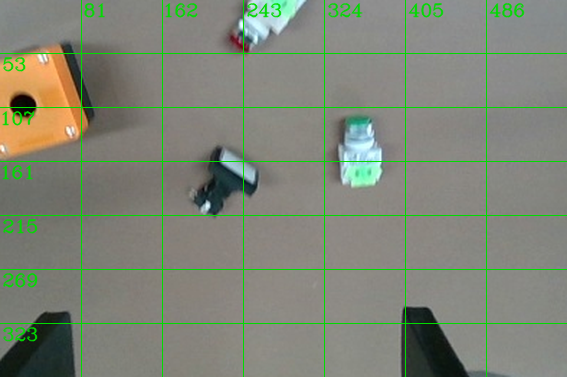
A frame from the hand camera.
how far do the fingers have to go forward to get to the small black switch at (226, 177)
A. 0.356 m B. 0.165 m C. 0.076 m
A

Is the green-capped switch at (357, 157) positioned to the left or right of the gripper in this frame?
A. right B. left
A

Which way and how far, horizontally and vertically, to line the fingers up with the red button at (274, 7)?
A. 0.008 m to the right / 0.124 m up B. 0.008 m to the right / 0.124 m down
A

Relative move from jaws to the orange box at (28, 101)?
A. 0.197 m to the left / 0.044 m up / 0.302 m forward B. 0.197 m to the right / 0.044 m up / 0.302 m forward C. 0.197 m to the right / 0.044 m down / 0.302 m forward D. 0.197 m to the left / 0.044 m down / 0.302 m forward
A

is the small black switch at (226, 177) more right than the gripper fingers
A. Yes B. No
B

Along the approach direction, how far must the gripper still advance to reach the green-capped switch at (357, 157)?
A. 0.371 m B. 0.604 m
A

